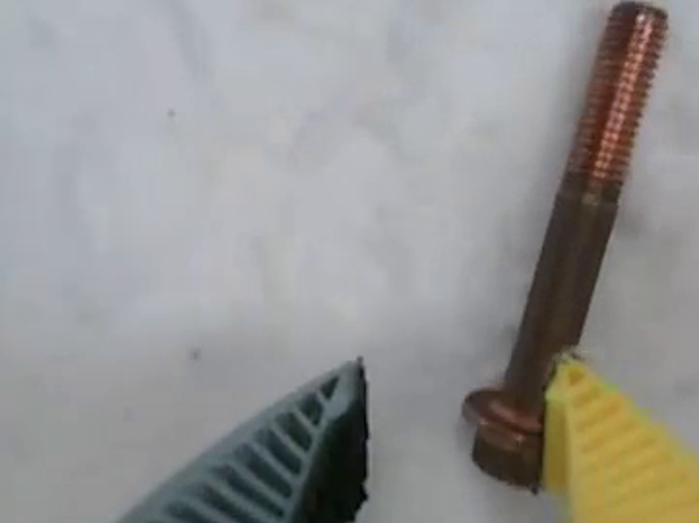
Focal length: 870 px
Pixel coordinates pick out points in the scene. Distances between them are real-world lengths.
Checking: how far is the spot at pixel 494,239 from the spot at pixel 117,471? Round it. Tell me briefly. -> Around 0.09 m, point to point.
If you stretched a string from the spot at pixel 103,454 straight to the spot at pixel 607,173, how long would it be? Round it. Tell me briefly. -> It's about 0.11 m.
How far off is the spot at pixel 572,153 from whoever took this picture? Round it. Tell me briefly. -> The depth is 0.14 m.
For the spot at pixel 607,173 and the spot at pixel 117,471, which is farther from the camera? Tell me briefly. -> I'd go with the spot at pixel 117,471.
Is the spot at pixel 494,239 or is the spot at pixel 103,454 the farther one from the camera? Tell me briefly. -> That would be the spot at pixel 103,454.
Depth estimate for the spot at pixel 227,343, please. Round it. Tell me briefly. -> Estimated at 0.17 m.
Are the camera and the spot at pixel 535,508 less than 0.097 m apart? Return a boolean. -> false
